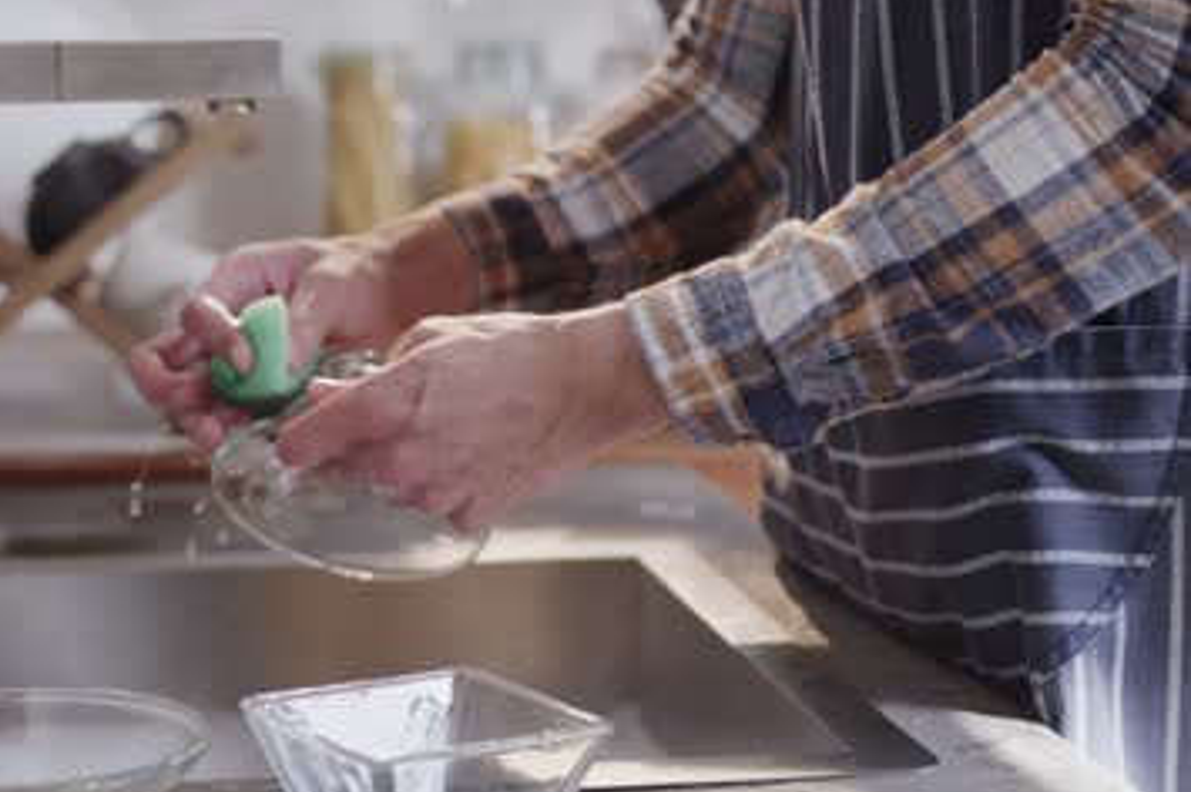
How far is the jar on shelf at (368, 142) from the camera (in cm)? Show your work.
Endpoints: (366, 50), (370, 227)
Actual size: about 14.4 cm
Apparent size = sqrt((370 - 366)^2 + (227 - 50)^2) = 177 px
Focal length: about 3320 px
Distance = focal length * actual size / apparent size = 3320 * 14.4 / 177 = 270.1 cm
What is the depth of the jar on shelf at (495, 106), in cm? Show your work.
Endpoints: (492, 39), (492, 178)
Actual size: about 11.7 cm
Apparent size = 178 - 39 = 139 px
Distance = focal length * actual size / apparent size = 3320 * 11.7 / 139 = 279.5 cm
